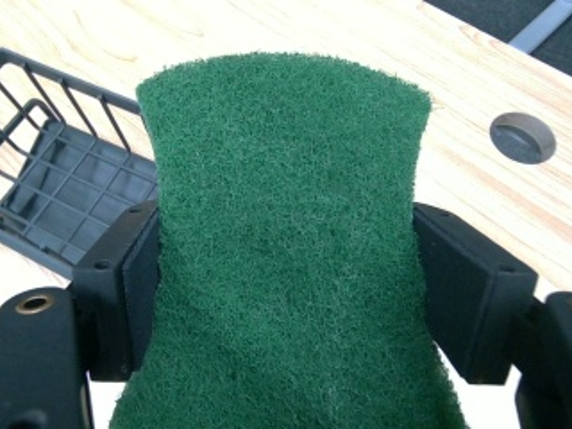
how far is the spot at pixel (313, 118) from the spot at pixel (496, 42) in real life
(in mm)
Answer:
The distance is about 363 millimeters.
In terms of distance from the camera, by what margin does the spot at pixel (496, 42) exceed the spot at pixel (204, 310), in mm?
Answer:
Around 290 millimeters deeper.
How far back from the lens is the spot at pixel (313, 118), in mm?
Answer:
It's roughly 86 millimeters from the lens.
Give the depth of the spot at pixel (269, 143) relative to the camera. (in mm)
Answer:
It's roughly 84 millimeters from the lens.
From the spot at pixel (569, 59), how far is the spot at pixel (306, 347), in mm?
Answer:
The distance is about 1556 millimeters.
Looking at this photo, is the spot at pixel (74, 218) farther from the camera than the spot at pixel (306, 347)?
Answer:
yep
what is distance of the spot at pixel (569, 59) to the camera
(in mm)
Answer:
The camera is 1269 millimeters from the spot at pixel (569, 59).
